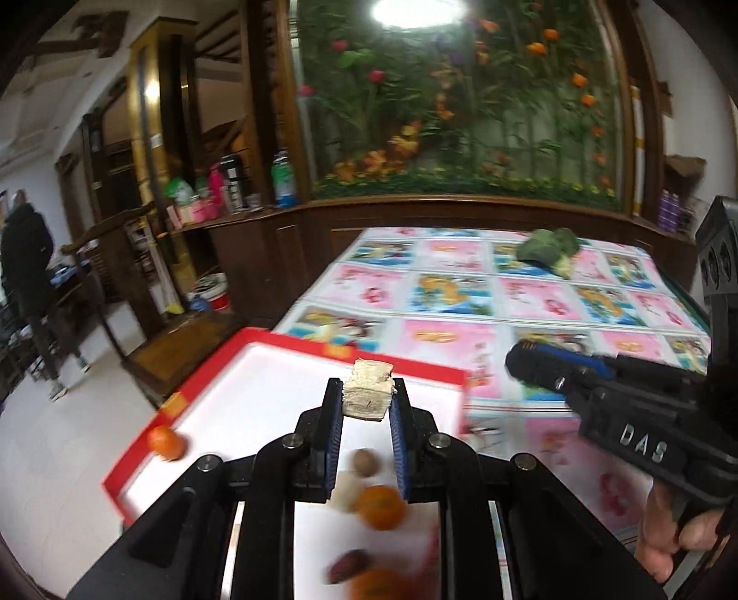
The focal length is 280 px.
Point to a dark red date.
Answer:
(348, 566)

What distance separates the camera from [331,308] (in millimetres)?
410

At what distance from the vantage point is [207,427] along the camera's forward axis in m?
0.229

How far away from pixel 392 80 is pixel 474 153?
53.1cm

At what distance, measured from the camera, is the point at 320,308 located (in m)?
0.409

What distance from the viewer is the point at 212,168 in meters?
1.554

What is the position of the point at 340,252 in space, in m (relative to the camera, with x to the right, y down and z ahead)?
(-0.135, -0.322, 1.489)

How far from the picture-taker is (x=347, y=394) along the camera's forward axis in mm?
107

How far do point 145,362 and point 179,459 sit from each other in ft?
2.695

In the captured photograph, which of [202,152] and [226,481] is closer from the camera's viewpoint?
[226,481]

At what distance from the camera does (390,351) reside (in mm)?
328

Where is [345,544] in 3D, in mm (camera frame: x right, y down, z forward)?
(-13, 152, 142)

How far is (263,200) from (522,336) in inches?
59.53

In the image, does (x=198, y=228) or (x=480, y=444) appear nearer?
(x=480, y=444)

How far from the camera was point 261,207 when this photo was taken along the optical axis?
4.801 feet

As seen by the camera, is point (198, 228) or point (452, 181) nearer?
point (452, 181)

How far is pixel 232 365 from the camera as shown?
302 mm

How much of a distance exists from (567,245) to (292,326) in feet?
1.689

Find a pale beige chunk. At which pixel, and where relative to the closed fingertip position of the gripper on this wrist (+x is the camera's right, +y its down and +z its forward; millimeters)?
(369, 390), offset (2, -5, -25)

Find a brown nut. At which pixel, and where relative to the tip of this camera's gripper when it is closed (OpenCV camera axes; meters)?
(366, 462), offset (0.000, 0.070, 0.050)
